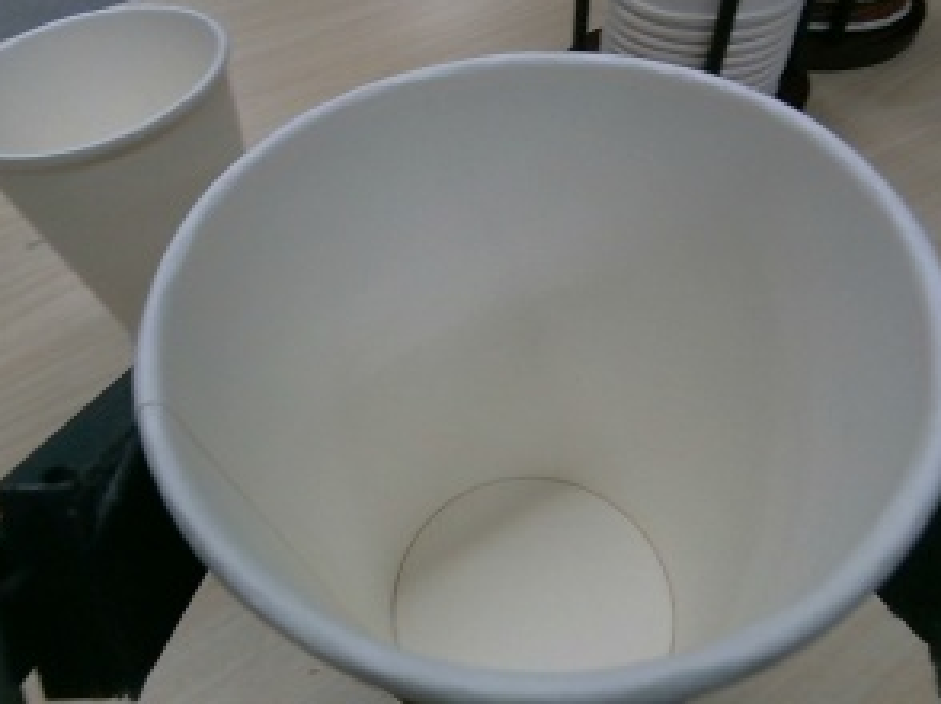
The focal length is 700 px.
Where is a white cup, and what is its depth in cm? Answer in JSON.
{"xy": [84, 113], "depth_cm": 21.1}
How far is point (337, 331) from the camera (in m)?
0.101
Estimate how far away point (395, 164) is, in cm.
9.6
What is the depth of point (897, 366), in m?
0.067
